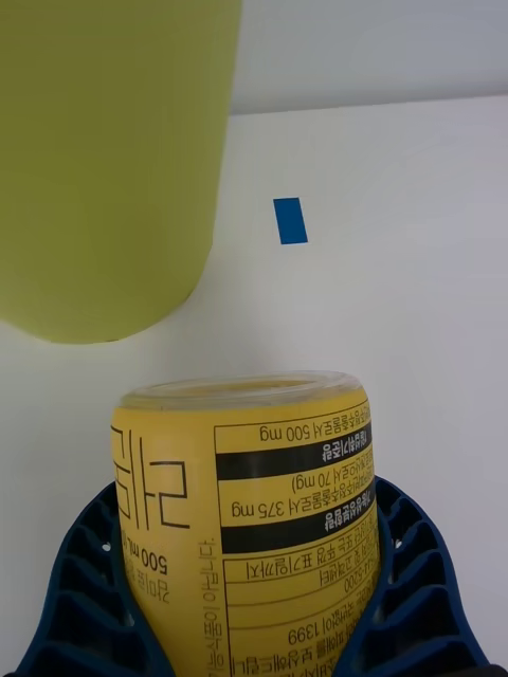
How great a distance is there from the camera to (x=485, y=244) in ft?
0.98

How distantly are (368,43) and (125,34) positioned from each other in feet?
0.89

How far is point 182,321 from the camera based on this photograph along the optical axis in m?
0.26

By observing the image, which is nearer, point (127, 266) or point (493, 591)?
point (127, 266)

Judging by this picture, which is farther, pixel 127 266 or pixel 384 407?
pixel 384 407

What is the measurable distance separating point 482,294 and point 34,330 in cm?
29.0

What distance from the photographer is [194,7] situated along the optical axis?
106 mm

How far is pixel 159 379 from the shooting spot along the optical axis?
0.817ft

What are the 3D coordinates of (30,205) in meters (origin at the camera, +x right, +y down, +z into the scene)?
(-0.069, -0.041, 0.127)

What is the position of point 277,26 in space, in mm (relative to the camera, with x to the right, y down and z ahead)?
(17, -207, 271)

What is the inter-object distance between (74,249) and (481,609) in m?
0.27

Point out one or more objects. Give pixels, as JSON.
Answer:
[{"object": "yellow bottle", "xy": [254, 508]}]

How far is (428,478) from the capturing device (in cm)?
24.1

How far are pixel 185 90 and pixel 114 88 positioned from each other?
0.03 m

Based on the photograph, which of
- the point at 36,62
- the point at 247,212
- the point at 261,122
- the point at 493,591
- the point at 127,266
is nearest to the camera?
the point at 36,62

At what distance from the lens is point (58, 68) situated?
0.09 meters

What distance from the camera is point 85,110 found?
0.10m

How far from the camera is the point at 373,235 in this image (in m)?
0.29
